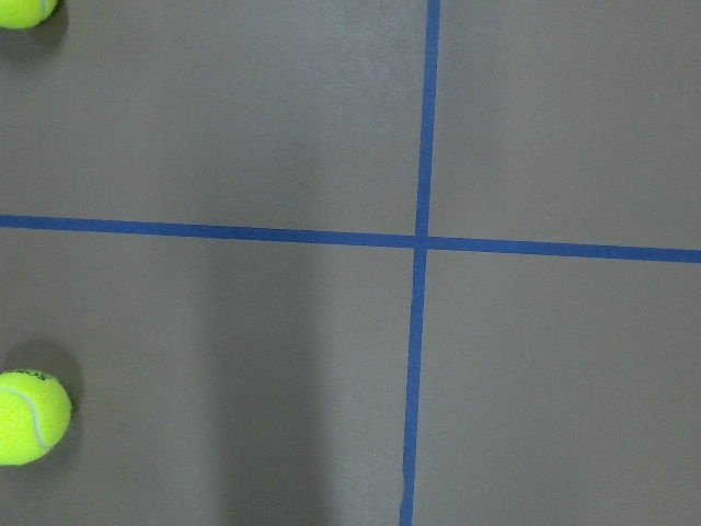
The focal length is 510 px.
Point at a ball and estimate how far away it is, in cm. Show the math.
Pixel: (35, 402)
Opposite edges: (36, 370), (36, 459)
Apparent span = 459 - 370 = 89 px
Actual span ≈ 6.3 cm
Depth = focal length * actual span / apparent span = 510 * 6.3 / 89 = 36.1 cm
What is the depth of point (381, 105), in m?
0.40
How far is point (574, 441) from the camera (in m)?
0.40
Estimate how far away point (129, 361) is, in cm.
40.7
